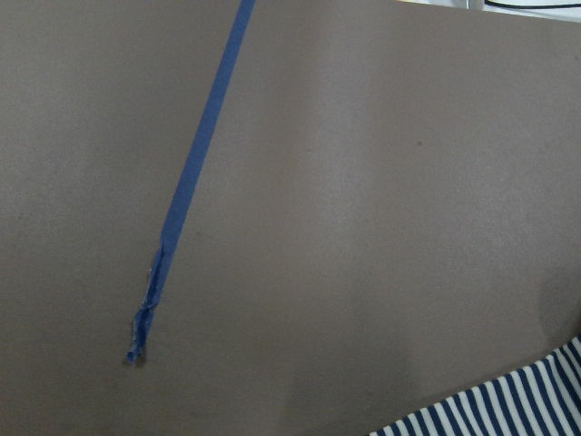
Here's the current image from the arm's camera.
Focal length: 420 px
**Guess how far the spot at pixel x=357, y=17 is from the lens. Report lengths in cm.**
28.3 centimeters

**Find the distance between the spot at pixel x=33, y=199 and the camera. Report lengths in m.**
0.226 meters

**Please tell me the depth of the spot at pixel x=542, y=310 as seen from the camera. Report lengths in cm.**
19.7 centimeters

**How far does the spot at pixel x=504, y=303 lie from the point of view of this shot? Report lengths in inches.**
7.8 inches

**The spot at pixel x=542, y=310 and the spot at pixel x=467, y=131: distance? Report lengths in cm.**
10.4 centimeters

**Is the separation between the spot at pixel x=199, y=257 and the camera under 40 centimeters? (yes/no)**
Yes

